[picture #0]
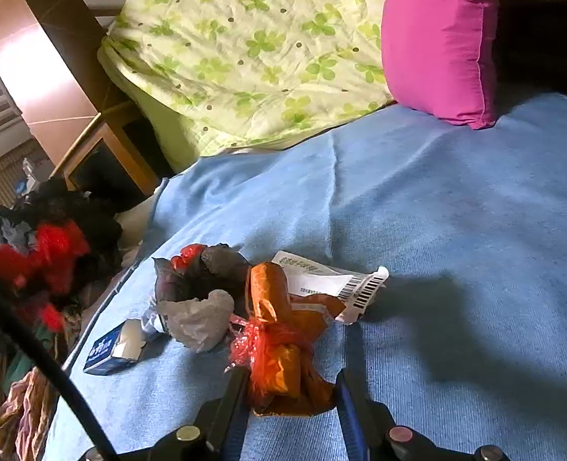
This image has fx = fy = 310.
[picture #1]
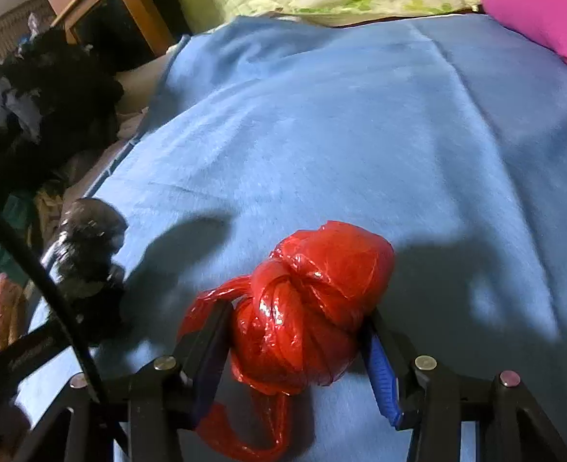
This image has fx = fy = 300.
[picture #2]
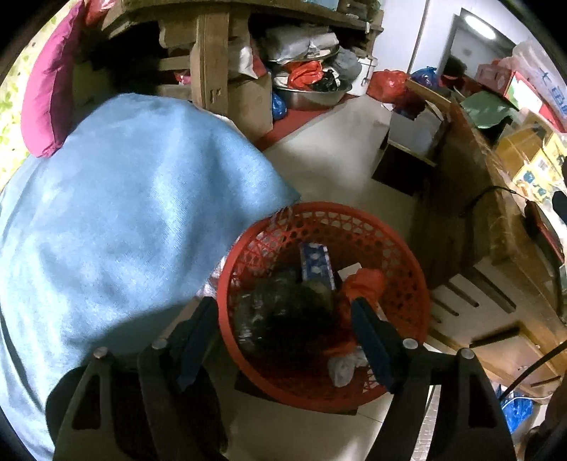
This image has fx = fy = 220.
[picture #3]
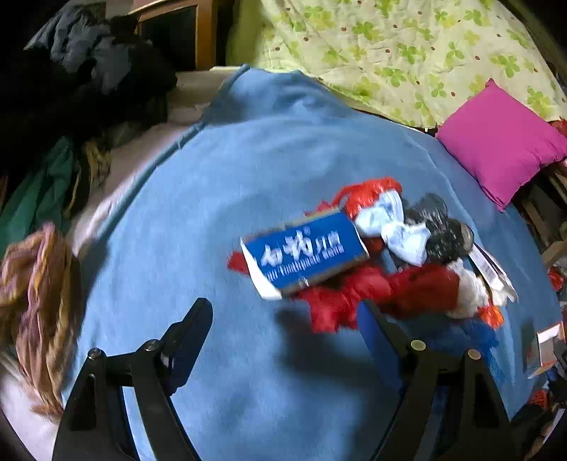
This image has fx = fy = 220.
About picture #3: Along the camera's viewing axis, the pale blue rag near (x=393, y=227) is 18.1 cm out.
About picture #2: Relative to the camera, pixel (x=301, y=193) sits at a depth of 76.0 cm.
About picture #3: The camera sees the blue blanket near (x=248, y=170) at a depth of 27.8 cm.
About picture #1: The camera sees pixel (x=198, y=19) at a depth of 80.0 cm.
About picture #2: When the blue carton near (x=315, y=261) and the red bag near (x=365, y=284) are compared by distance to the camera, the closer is the red bag.
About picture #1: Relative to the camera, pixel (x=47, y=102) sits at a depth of 38.1 cm.
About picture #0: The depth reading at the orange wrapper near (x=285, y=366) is 10.7 cm.
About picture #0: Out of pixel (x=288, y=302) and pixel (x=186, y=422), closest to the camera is pixel (x=288, y=302).
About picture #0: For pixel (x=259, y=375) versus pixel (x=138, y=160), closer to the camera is pixel (x=259, y=375).
